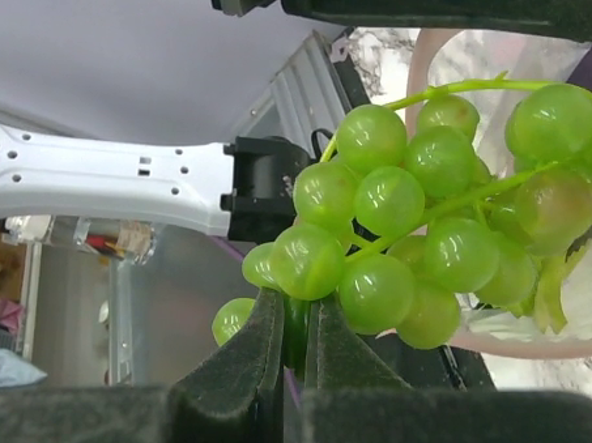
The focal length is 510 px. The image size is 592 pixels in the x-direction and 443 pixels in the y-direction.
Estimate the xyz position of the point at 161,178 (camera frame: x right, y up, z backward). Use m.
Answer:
(-0.101, 0.032, -0.392)

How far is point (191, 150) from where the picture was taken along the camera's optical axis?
406mm

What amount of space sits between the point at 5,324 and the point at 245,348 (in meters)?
2.139

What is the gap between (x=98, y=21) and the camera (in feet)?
1.946

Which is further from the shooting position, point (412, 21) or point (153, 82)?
point (153, 82)

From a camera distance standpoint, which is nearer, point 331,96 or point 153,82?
point 331,96

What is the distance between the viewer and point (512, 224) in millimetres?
128

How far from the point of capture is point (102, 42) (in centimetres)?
61.3

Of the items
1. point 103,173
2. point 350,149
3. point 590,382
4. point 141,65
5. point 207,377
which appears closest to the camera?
point 207,377

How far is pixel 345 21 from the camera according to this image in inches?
5.75

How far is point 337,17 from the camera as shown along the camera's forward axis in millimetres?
145

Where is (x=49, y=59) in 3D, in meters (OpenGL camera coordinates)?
(-0.288, 0.189, -0.615)

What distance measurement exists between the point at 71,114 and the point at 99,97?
0.152ft

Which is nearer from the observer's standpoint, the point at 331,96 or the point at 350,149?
the point at 350,149

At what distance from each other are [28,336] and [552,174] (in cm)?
212.3

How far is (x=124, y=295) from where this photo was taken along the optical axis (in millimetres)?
882

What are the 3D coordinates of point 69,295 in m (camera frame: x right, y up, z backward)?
(-0.925, -0.306, -2.148)

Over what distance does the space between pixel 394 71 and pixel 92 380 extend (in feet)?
6.153

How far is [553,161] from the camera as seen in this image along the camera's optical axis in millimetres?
124

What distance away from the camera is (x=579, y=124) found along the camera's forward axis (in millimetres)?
118

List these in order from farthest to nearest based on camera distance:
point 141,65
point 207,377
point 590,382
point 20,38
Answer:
1. point 141,65
2. point 20,38
3. point 590,382
4. point 207,377

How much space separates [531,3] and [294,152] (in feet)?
0.986

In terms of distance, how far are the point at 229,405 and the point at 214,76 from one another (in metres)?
0.659
